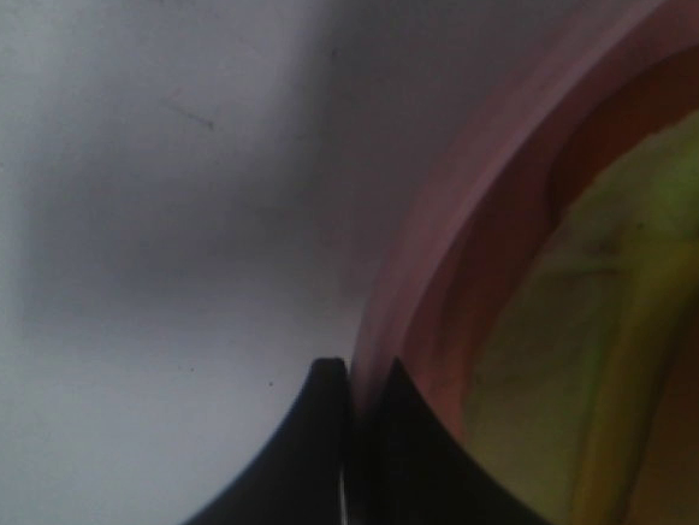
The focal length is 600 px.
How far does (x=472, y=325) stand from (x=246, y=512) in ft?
0.231

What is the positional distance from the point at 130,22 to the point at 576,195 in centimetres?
9.1

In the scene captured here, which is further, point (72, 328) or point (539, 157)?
point (72, 328)

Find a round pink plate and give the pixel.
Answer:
(448,220)

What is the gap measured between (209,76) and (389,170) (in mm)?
46

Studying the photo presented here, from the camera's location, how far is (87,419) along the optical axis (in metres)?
0.154

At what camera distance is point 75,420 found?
0.502ft

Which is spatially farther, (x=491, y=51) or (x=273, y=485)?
(x=491, y=51)

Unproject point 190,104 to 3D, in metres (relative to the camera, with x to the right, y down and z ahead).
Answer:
(-0.033, -0.033, 0.124)

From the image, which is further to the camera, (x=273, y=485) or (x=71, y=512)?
(x=71, y=512)

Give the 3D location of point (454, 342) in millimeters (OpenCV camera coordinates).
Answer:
(22, 17, 127)

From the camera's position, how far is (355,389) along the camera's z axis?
11.4 cm

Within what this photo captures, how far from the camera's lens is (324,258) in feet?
0.491

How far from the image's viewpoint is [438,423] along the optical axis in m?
0.090

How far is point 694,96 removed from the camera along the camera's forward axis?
112mm

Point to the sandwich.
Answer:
(592, 342)

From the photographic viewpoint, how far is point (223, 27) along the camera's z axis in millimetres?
118

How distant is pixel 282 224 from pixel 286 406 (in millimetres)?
56

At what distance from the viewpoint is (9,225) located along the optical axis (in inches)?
4.96
